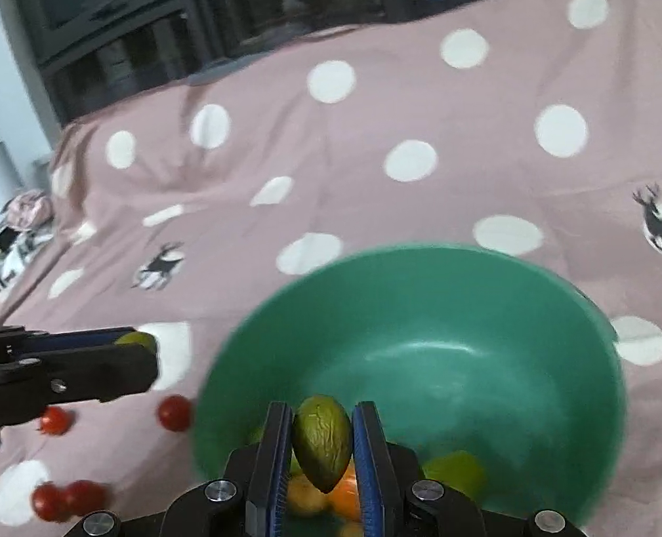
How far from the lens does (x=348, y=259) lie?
0.841 ft

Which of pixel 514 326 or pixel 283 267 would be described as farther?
pixel 283 267

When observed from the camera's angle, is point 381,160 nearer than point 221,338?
No

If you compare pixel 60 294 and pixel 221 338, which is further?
pixel 60 294

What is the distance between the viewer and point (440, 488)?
0.076m

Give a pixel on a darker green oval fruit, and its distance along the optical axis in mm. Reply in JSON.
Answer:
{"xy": [321, 440], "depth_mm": 105}

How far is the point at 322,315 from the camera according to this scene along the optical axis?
0.263m

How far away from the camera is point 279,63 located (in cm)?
56.9

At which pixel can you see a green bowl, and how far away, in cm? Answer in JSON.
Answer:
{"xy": [462, 254], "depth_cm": 24.0}

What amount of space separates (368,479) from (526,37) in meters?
0.579

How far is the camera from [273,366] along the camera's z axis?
24.5 centimetres

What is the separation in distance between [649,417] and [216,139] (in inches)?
25.15

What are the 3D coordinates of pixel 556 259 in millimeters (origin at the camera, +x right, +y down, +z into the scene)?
(202, -12, 325)

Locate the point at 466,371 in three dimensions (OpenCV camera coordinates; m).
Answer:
(0.088, 0.066, 0.248)

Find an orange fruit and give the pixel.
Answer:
[348,496]

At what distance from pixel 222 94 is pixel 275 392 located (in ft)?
1.680

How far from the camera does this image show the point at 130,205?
657 millimetres

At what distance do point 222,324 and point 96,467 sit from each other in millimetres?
158

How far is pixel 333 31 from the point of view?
556 millimetres

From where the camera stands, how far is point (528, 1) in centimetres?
44.2
